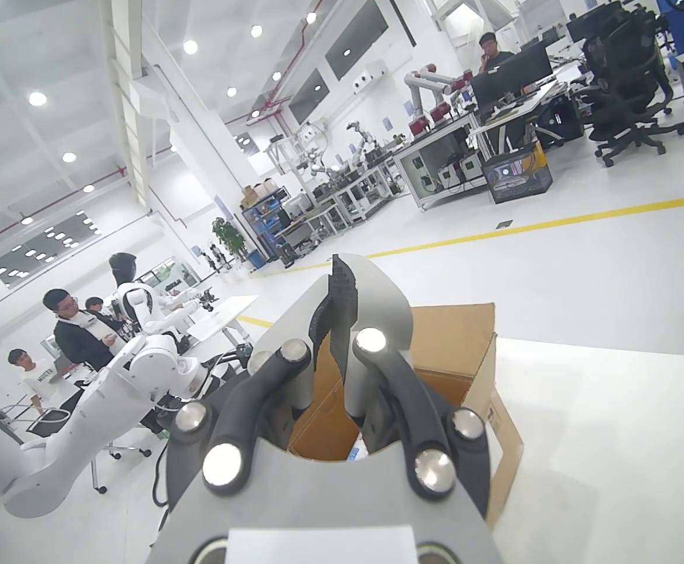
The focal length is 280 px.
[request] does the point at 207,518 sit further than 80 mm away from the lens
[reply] no
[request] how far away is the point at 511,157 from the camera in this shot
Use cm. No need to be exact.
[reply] 260
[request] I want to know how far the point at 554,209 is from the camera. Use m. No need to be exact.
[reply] 2.24
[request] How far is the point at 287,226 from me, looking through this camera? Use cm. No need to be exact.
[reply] 556
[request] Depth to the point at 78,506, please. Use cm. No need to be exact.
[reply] 208
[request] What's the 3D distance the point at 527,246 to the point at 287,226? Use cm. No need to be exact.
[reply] 439
